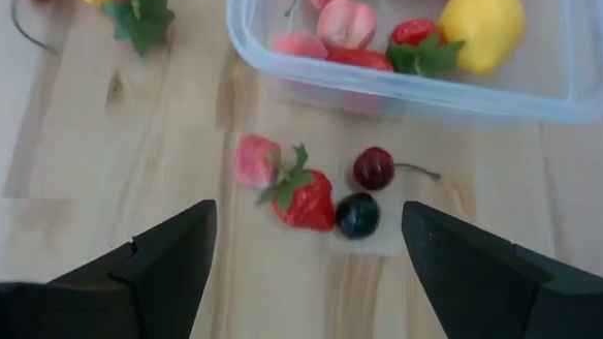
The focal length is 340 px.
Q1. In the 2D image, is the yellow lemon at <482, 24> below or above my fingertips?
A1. above

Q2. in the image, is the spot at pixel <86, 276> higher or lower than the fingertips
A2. lower

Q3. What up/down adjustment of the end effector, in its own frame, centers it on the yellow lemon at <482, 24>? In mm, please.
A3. 61mm up

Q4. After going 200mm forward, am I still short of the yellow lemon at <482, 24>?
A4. nope

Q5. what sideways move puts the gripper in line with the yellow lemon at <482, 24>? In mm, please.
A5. 97mm to the right

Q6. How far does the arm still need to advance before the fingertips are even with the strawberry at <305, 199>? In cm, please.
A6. 4.8cm

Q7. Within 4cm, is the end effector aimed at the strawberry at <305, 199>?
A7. yep

